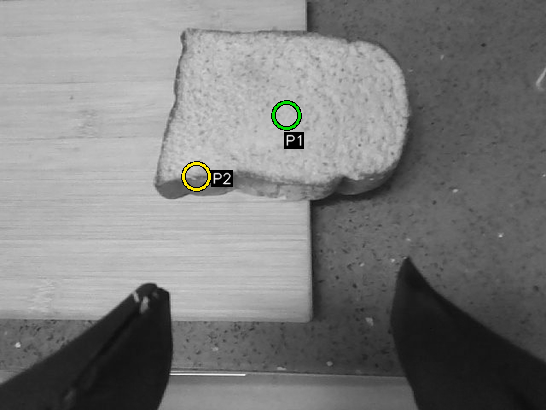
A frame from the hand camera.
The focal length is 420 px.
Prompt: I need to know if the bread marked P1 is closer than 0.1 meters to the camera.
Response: No

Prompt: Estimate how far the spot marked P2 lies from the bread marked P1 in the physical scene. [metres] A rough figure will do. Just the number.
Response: 0.06

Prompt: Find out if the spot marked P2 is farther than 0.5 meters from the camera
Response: No

